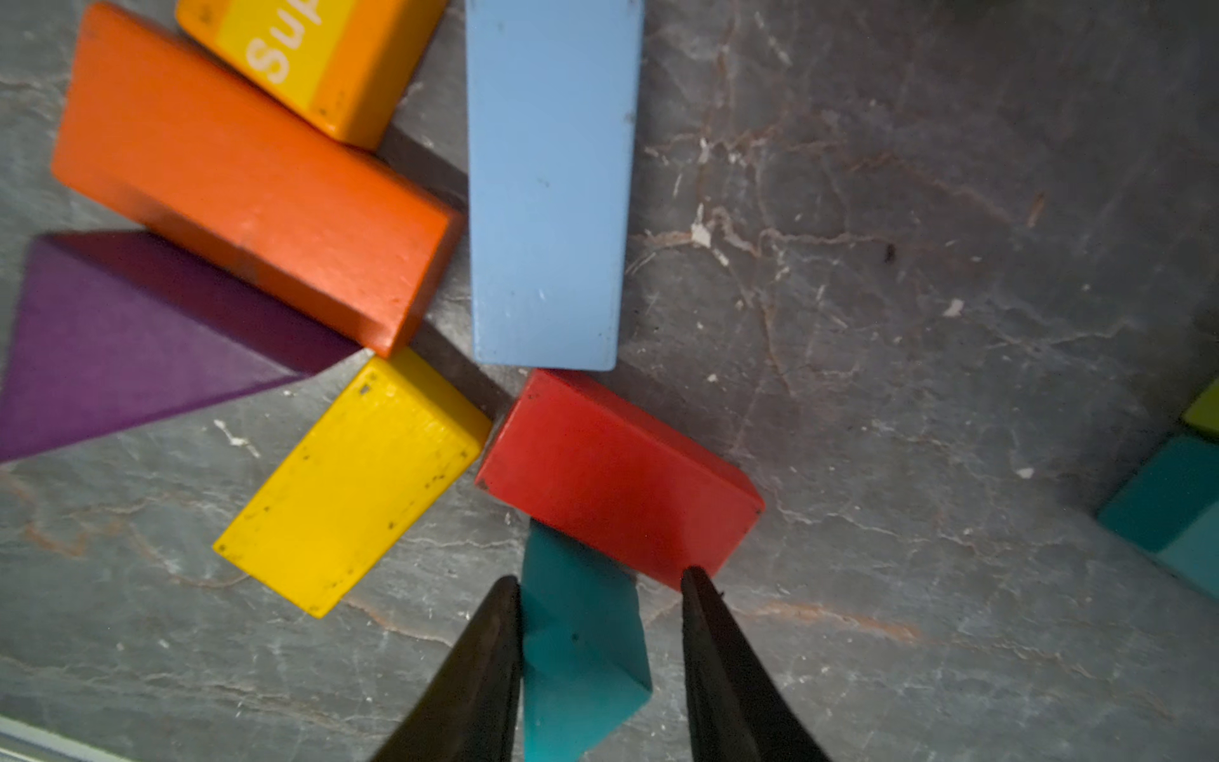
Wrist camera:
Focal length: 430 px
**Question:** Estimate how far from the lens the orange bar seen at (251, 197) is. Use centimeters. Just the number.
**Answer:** 7

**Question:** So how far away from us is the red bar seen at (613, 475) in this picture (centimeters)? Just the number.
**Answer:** 9

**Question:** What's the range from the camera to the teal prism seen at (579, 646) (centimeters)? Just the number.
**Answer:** 8

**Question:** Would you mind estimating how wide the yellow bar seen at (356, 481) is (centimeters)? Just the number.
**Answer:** 3

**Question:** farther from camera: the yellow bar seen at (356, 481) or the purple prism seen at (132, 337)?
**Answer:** yellow bar

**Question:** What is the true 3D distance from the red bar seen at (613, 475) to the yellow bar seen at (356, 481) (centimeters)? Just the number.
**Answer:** 6

